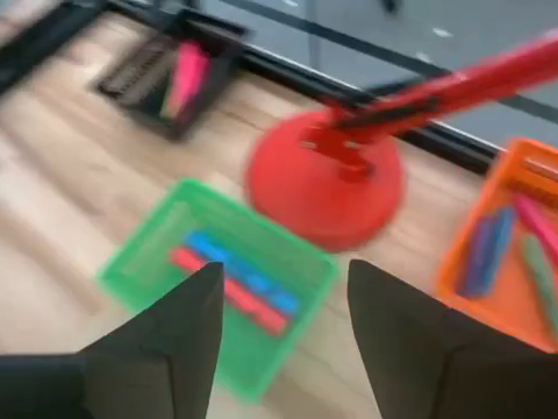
Depth to the orange bin located at <535, 251>, please. Use mm. Digits only.
319
The green bin located at <159, 270> — depth? Use mm. Digits only.
332
Distance of the spot at <66, 106> from camera < 600 mm? True or false?
True.
Given 3000 mm, is the spot at <442, 54> nearer the camera than that? True or false?
True.
distance from camera to the spot at <431, 86>? Use mm. Digits only.
240
Looking at this photo, what's the depth of the spot at <280, 199>? Use mm. Digits only.
341
Can you tell how much farther the camera is from the spot at <230, 127> than from the spot at <374, 172>? Use mm. Digits only.
76
The green bin located at <159, 270> and the spot at <392, 226>: distance? Use mm. Digits only.
214
